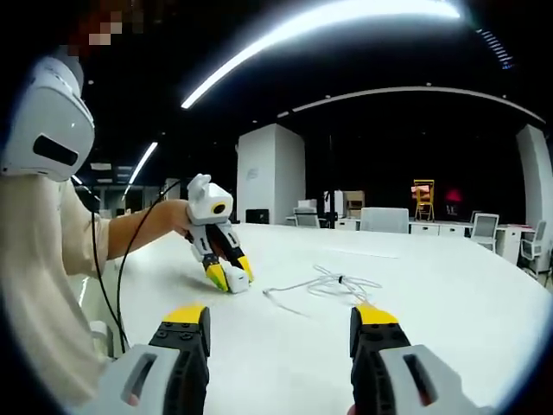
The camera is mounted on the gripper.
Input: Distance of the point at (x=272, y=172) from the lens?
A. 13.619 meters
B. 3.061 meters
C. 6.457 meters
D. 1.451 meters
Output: B
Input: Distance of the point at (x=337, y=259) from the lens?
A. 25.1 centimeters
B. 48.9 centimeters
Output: B
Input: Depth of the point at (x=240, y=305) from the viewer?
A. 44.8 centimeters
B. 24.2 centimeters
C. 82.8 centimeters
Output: B
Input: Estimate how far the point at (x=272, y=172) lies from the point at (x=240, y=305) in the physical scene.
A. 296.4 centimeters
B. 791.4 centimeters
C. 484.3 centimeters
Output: A
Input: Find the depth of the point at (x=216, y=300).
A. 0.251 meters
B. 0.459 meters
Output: A
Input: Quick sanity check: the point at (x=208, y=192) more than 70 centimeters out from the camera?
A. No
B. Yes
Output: A
